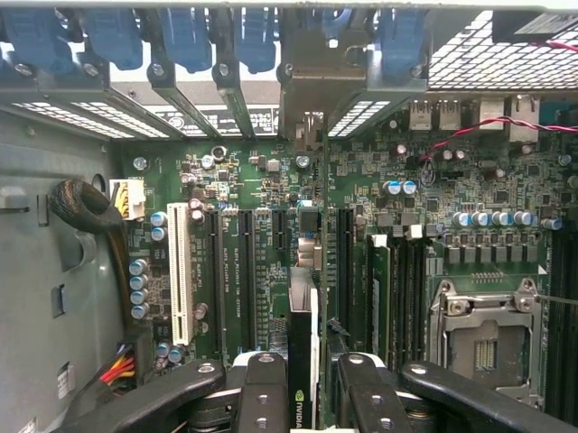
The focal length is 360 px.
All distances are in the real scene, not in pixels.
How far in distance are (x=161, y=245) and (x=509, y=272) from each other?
226mm

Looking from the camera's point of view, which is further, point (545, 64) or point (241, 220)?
point (241, 220)

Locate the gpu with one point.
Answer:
(303, 306)

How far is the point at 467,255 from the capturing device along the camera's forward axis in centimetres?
22.6

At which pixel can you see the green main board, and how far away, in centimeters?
(433, 180), 22.5 centimeters

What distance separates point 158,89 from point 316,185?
0.417 ft

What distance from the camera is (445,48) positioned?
132 millimetres

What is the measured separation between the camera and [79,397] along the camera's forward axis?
169mm

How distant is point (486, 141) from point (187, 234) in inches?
7.68

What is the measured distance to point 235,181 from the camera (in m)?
0.222

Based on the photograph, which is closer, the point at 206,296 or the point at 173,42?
the point at 173,42

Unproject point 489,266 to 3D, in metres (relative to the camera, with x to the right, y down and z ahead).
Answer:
(0.132, 0.030, 0.232)

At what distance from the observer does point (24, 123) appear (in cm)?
14.2

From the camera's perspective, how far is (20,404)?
139mm

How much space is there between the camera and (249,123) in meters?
0.173

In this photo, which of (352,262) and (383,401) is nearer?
(383,401)

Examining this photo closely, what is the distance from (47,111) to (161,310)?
13.4 centimetres

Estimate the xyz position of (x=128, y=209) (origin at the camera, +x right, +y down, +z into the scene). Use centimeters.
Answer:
(-8.8, -0.6, 19.6)

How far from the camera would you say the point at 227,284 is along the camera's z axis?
225 mm
